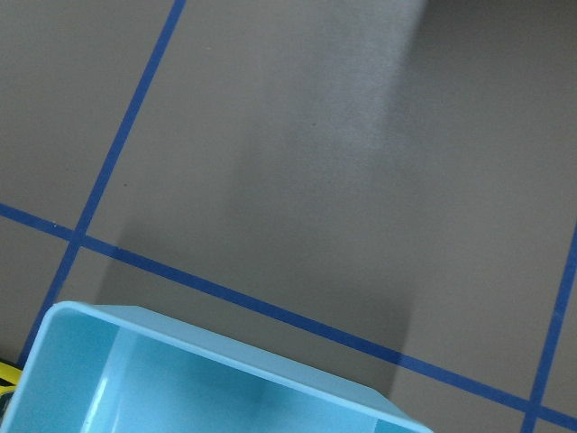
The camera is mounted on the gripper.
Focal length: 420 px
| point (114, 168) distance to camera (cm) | 37 |
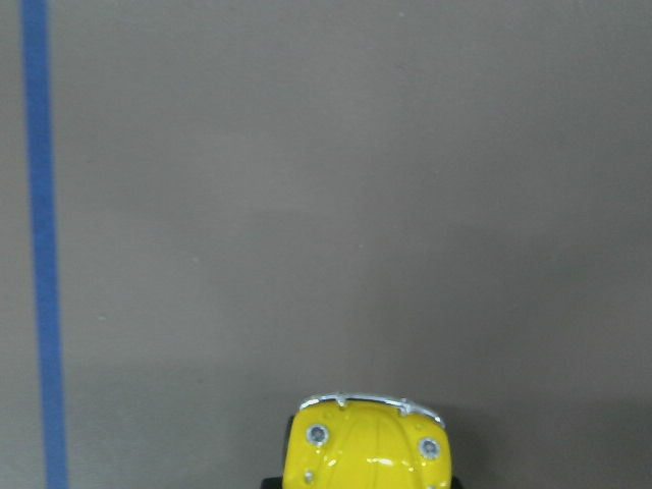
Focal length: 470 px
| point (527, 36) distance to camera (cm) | 16 |
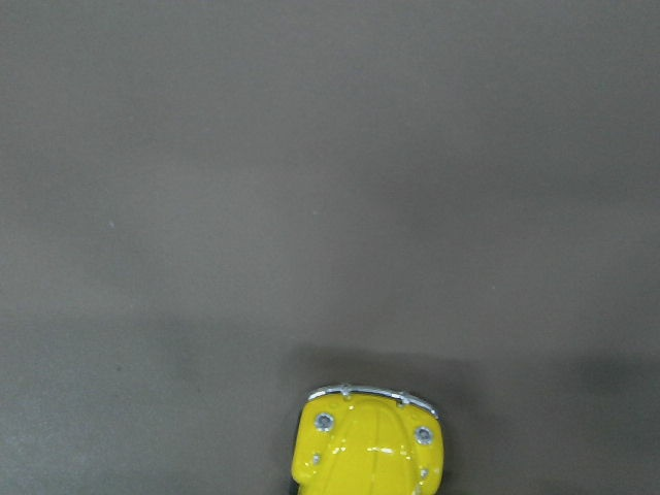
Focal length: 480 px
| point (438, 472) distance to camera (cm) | 15 |
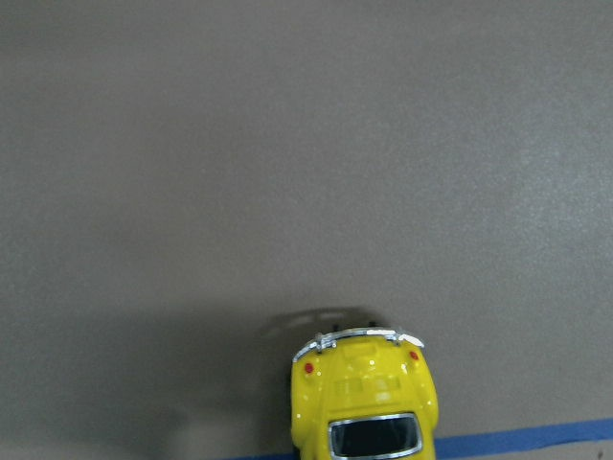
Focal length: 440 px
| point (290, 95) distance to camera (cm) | 15 |
